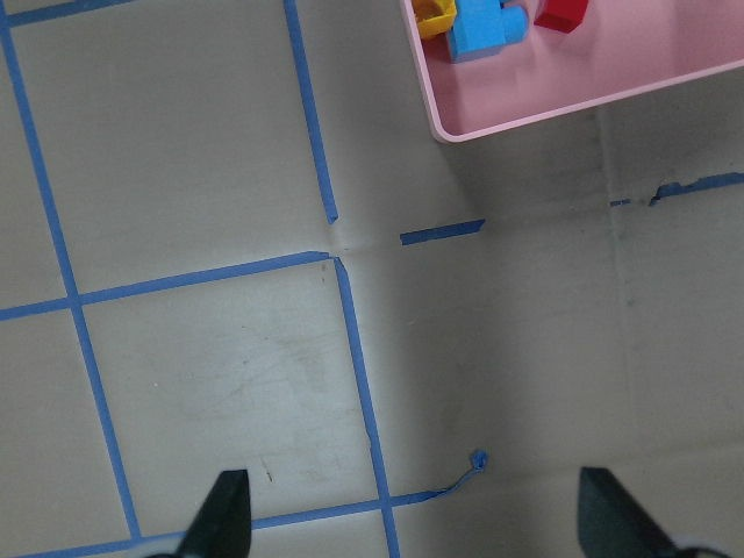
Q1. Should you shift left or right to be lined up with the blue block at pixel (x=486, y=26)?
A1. right

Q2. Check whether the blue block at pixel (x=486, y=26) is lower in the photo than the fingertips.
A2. no

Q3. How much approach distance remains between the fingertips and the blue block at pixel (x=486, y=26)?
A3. 27.4 cm

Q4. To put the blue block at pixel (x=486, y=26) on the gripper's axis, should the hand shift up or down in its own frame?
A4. up

